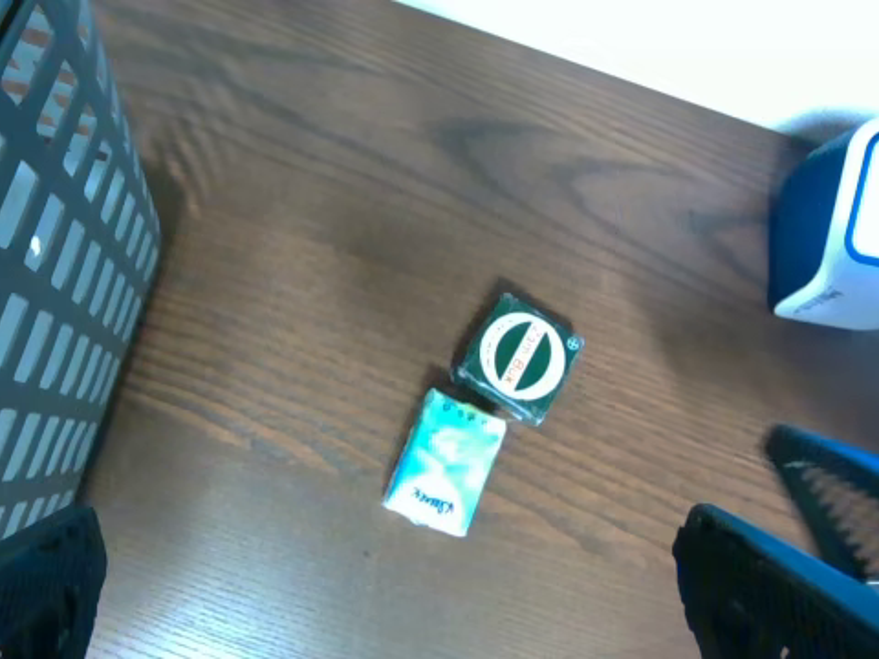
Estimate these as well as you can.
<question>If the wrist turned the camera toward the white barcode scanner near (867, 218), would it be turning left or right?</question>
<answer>Right.</answer>
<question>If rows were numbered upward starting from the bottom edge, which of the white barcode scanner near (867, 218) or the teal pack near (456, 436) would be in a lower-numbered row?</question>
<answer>The teal pack.</answer>
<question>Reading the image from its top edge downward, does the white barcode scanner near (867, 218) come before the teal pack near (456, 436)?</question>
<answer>Yes.</answer>
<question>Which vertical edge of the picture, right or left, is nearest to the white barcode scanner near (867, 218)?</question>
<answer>Right.</answer>
